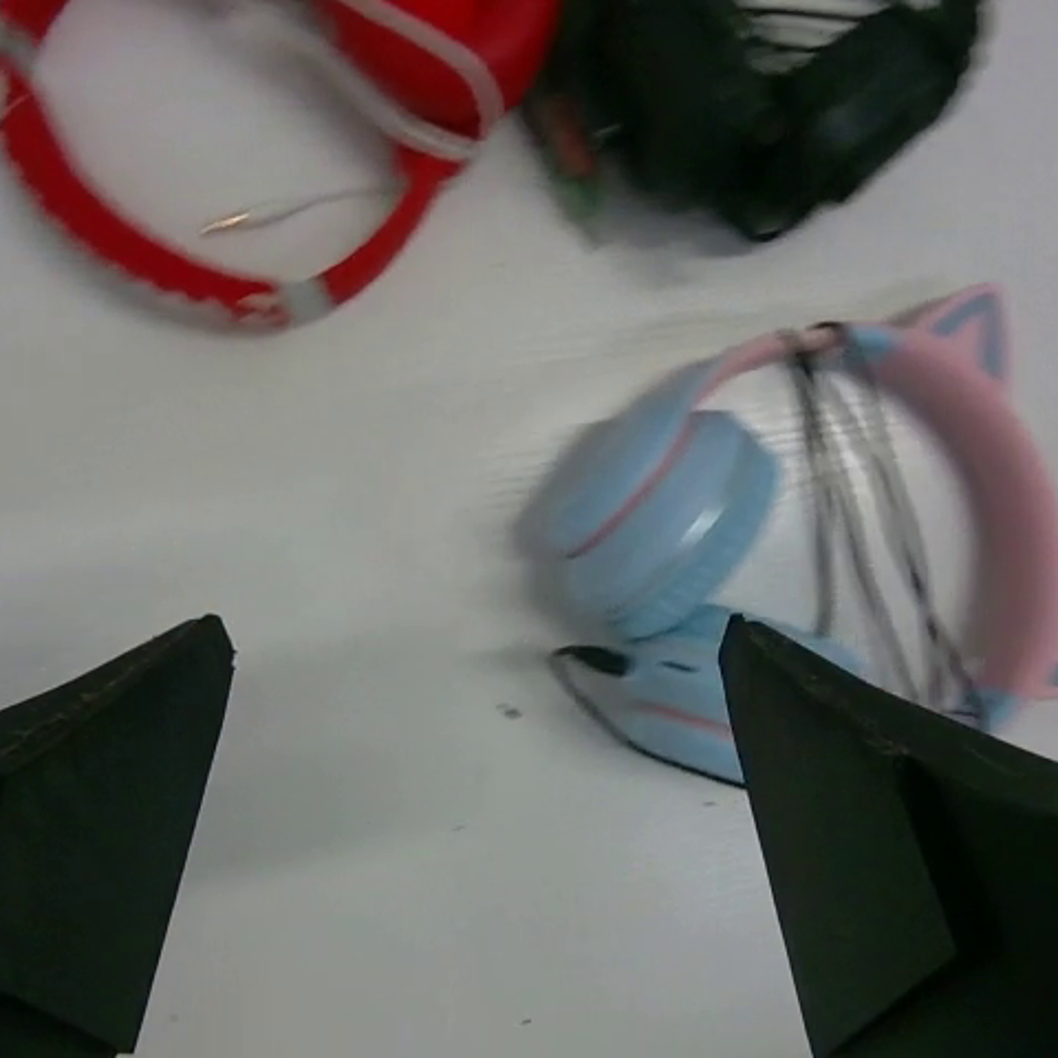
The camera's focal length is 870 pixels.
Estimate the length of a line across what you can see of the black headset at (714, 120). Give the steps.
Physical span ≈ 15.0 cm
Endpoints: (532, 120), (935, 120)
Span in pixels = 935 - 532 = 403 px
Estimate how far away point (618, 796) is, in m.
0.35
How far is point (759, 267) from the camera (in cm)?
35.7
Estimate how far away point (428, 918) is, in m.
0.34
